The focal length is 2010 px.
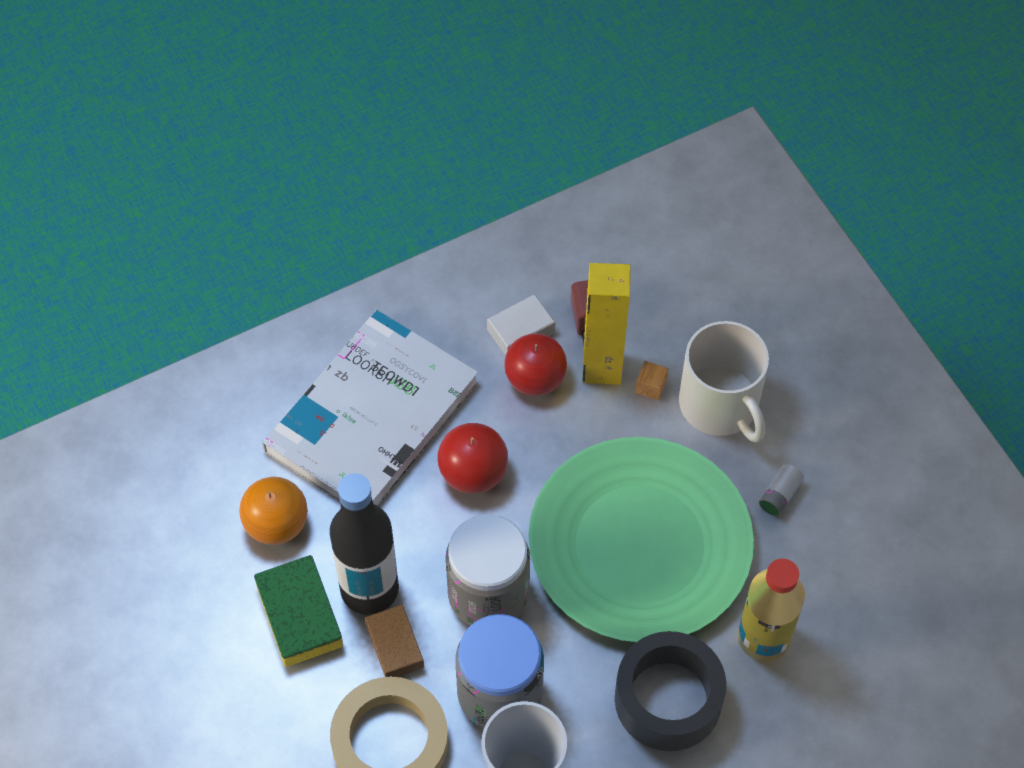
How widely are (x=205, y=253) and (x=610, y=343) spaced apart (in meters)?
1.23

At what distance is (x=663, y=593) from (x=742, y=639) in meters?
0.10

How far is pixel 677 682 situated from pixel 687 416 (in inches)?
11.63

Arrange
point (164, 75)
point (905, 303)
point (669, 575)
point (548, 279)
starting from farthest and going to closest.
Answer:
point (164, 75)
point (905, 303)
point (548, 279)
point (669, 575)

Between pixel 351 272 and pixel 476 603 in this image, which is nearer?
pixel 476 603

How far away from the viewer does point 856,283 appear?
2.22m

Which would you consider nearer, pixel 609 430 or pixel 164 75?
pixel 609 430

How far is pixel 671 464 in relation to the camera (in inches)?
82.42

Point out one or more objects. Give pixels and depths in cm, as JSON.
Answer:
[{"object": "jar", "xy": [487, 569], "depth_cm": 193.0}]

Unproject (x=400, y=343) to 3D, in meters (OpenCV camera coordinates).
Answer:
(-0.120, -0.043, 2.151)

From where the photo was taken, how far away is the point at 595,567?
2.05 meters

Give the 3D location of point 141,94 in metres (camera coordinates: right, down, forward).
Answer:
(-0.608, -0.475, 3.294)

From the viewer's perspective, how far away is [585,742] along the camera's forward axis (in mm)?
1962

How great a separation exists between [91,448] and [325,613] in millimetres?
326

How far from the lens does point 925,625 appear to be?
2022 mm

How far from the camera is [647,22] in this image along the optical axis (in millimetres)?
3369

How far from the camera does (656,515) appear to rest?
207.6 centimetres

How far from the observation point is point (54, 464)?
210.7cm
